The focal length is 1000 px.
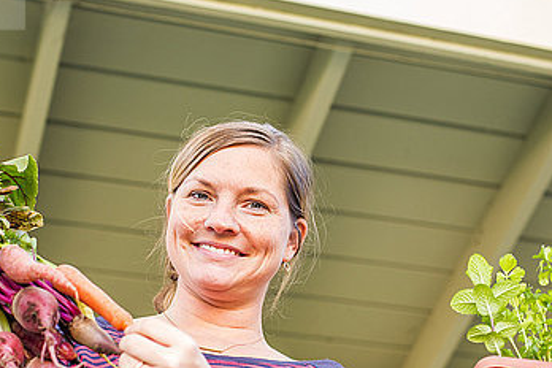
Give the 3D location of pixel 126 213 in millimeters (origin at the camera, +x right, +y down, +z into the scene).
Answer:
(-345, 68, 2297)

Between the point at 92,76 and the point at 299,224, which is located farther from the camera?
the point at 92,76

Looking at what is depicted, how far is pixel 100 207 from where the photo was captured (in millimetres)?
2284

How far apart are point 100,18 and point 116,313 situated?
1.10m

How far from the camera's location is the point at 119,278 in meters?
2.42

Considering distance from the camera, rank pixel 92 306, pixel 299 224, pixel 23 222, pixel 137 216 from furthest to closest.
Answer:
1. pixel 137 216
2. pixel 299 224
3. pixel 23 222
4. pixel 92 306

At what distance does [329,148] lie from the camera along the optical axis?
2219mm

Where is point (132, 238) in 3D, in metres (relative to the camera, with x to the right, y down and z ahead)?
(-0.34, 0.13, 2.35)

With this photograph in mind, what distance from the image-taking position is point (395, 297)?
250 cm

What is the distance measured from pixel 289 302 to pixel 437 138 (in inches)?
22.8

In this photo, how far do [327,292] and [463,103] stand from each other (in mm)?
602

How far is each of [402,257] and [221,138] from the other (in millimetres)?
1097

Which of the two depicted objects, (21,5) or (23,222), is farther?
(21,5)

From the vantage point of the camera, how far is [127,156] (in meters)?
2.20

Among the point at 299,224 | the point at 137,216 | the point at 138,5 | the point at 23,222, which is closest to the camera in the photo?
the point at 23,222

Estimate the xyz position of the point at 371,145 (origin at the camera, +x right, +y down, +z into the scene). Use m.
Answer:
(0.21, -0.09, 2.22)

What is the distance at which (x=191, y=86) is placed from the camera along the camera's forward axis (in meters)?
2.11

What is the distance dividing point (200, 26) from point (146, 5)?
14 cm

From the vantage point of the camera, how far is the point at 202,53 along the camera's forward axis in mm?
2069

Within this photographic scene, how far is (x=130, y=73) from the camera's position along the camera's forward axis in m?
2.10

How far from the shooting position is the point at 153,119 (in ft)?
7.07

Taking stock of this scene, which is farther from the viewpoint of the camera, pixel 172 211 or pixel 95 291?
pixel 172 211

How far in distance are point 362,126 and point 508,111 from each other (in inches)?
12.7
